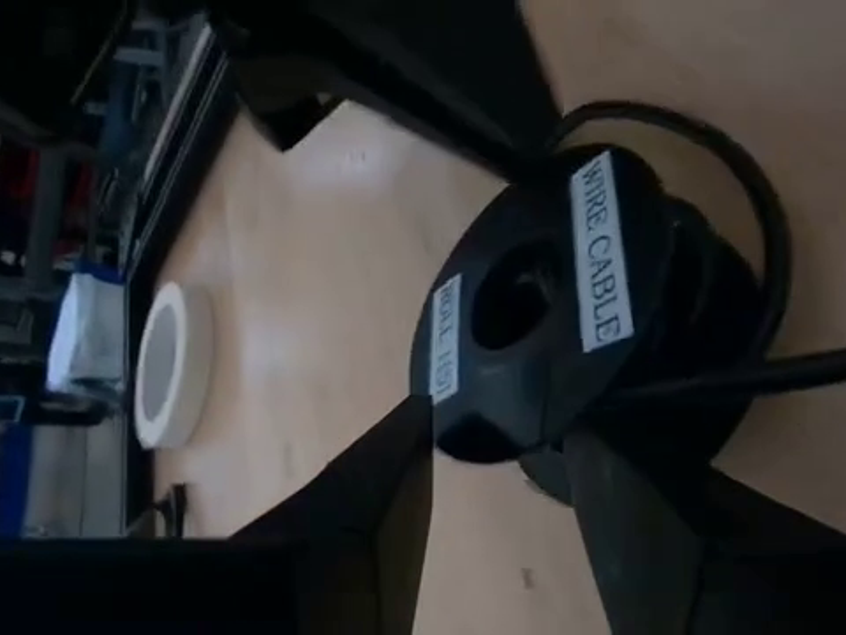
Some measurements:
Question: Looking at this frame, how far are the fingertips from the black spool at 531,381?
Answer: approx. 0.012 m

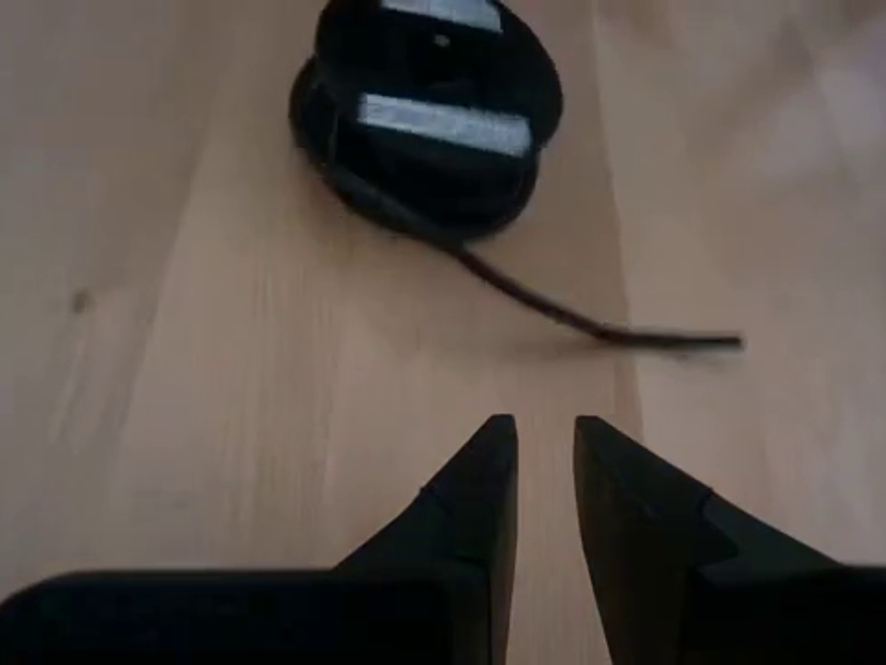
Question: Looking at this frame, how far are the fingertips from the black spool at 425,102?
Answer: approx. 0.095 m

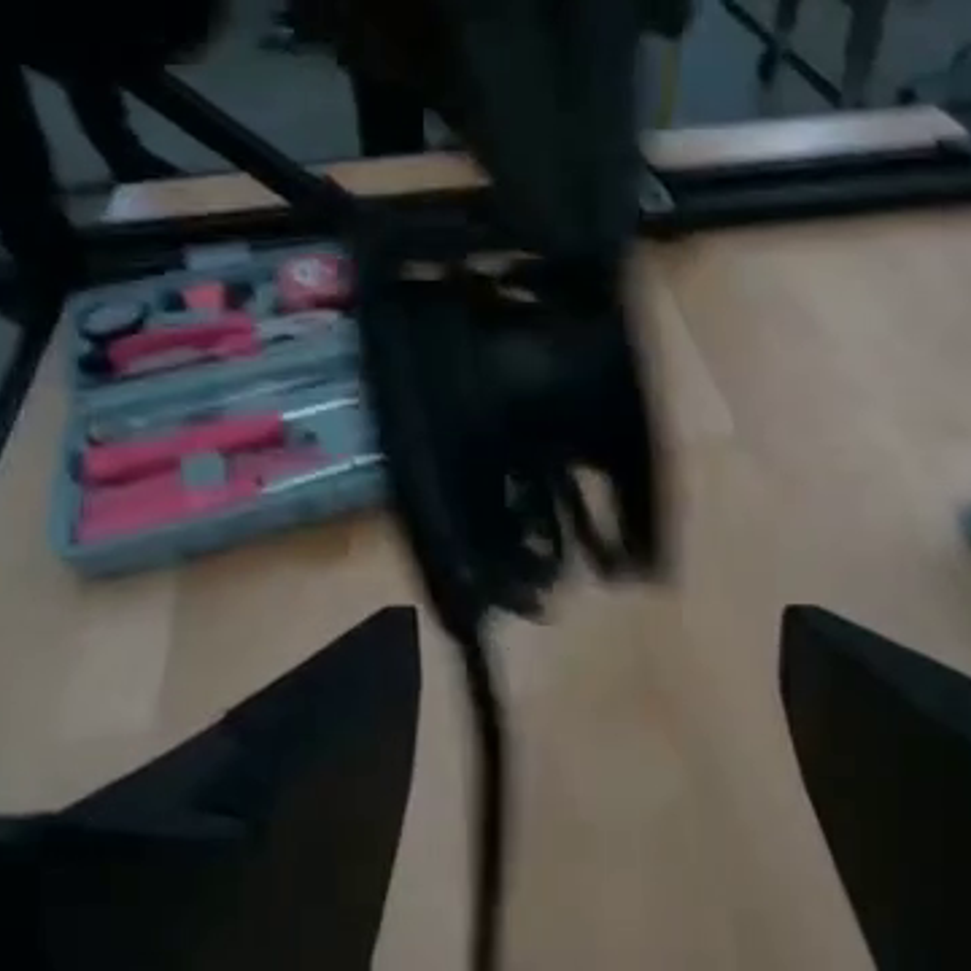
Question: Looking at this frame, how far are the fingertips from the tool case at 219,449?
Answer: approx. 0.412 m

